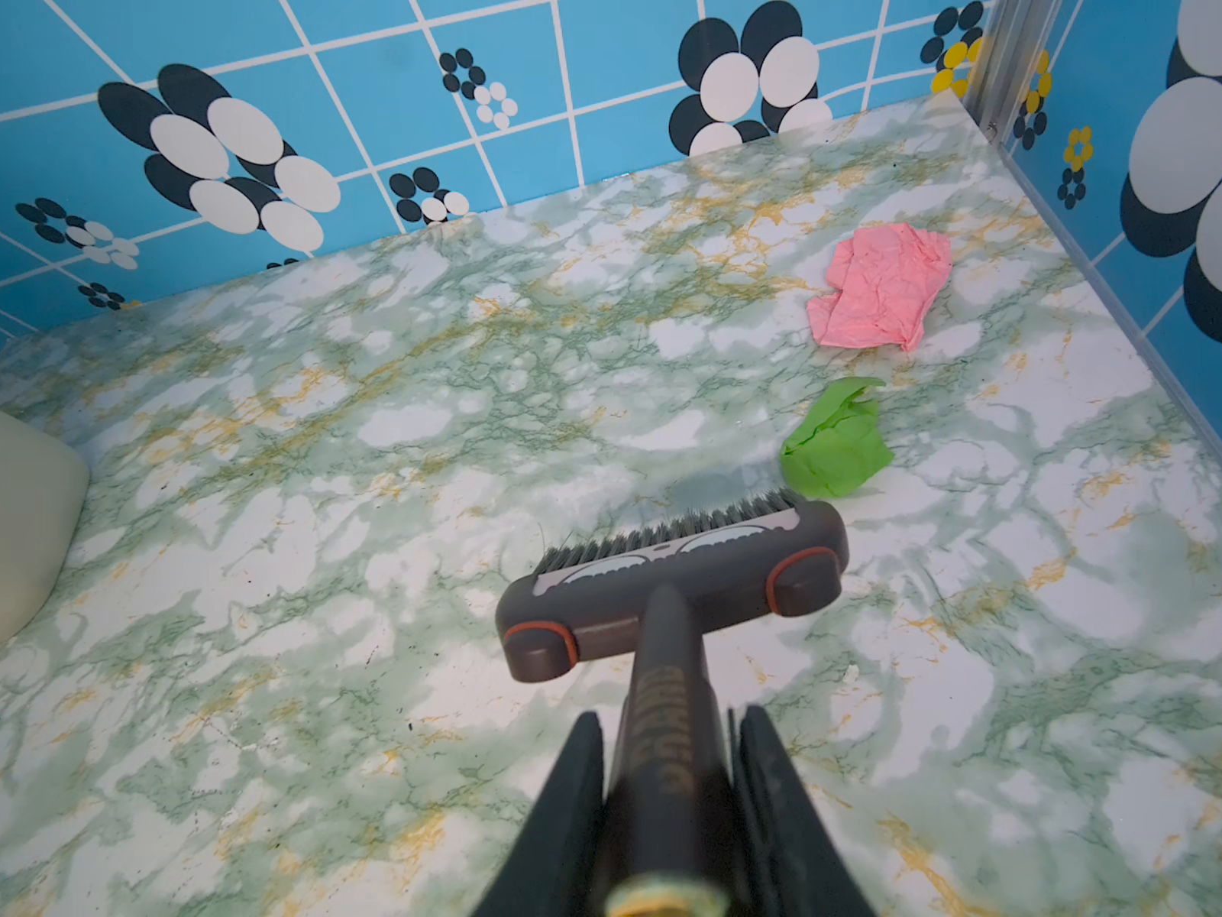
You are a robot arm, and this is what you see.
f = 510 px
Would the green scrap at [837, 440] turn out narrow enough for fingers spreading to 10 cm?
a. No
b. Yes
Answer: b
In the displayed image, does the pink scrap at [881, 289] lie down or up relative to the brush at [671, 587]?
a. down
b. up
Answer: b
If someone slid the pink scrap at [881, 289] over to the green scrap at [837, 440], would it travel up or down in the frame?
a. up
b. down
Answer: b
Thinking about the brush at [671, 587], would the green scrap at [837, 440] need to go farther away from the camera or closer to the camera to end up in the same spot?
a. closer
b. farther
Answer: a
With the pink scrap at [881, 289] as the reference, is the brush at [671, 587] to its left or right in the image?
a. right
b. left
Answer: b
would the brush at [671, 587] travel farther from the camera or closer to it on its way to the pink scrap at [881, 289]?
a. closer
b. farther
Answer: b
